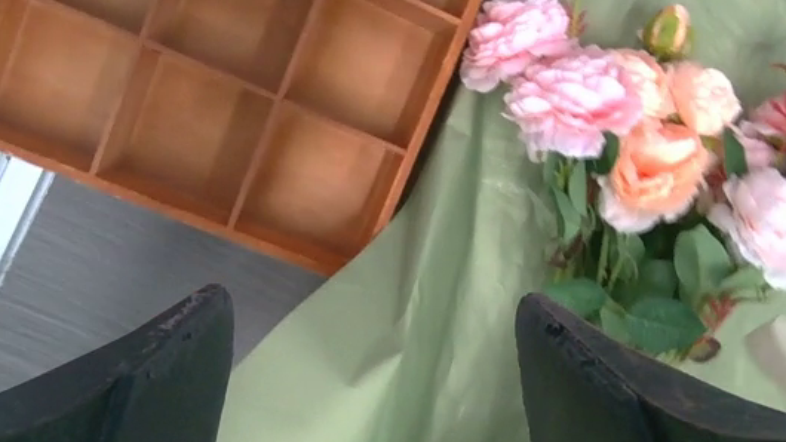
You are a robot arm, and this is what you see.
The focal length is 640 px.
Taking image rows numbered from the top, is the row of the peach bloom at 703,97 minus the row of the flower at 773,215 negative or positive?
A. positive B. negative
B

A curtain is raised over the photo from its bottom edge. Which of the peach bloom or the flower at 773,215 gets covered first?
A. the peach bloom B. the flower
B

Suppose the peach bloom is slid to the right in the camera's view while the gripper stays still. Relative to the gripper, is the peach bloom moving away from it or toward it?
A. away from it B. toward it
A

